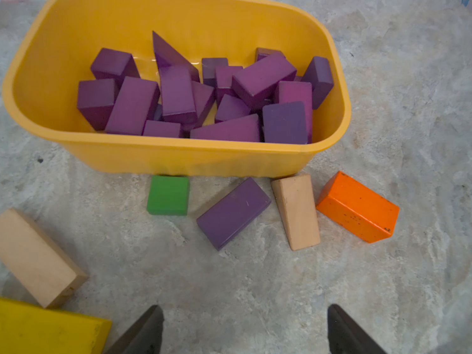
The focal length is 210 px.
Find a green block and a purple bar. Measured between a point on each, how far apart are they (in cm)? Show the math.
Green block: pixel (169, 188), depth: about 17.8 cm
Purple bar: pixel (222, 222), depth: about 17.2 cm
Offset in the image plane: about 5.2 cm
Depth offset = 17.8 - 17.2 = 0.6 cm
Distance = sqrt(offset in the image plane^2 + depth offset^2) = sqrt(5.2^2 + 0.6^2) = 5.2 cm
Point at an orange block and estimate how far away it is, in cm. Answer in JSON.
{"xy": [350, 204], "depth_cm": 17.6}
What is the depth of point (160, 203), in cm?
17.2
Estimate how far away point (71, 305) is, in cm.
15.1
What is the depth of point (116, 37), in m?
0.213
